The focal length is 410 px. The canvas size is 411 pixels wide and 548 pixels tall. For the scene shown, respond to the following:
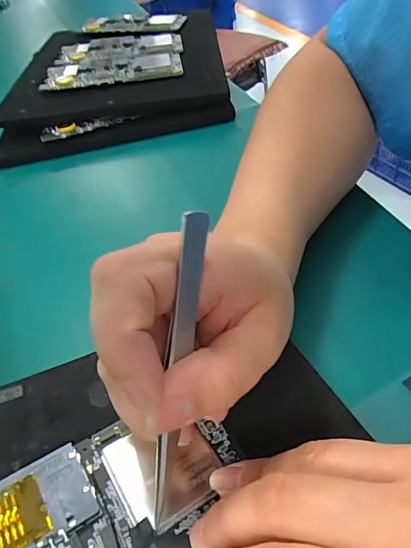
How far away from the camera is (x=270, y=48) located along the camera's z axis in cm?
112.8

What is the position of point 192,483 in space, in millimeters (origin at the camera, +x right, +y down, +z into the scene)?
(-6, 87, 172)

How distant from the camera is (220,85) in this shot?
41.1 cm

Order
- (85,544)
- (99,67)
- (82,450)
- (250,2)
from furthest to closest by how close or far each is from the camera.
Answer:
(250,2), (99,67), (82,450), (85,544)

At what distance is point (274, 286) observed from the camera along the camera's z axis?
0.165 meters

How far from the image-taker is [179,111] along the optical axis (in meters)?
0.411

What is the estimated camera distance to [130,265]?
12.1 cm

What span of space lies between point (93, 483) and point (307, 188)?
201 mm

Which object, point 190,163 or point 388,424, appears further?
point 190,163

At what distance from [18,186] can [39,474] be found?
294 mm

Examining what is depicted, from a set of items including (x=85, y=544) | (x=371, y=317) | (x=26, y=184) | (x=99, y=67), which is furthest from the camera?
(x=99, y=67)

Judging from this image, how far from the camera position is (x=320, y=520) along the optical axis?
118 millimetres

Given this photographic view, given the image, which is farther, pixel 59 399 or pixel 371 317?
pixel 371 317

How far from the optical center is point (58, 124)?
1.358 ft

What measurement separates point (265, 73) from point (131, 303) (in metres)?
1.216

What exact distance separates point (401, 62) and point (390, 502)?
0.249 meters

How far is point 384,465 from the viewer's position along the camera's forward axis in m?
0.131

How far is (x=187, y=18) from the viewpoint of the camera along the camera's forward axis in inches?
22.93

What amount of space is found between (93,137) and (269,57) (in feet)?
2.976

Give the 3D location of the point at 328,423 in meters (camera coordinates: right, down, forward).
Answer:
(0.056, 0.068, 0.188)

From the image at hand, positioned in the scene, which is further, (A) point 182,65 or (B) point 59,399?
(A) point 182,65

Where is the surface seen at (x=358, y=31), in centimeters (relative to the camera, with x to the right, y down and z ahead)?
(10.1, -15.9, 27.1)

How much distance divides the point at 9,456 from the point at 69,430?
0.027m
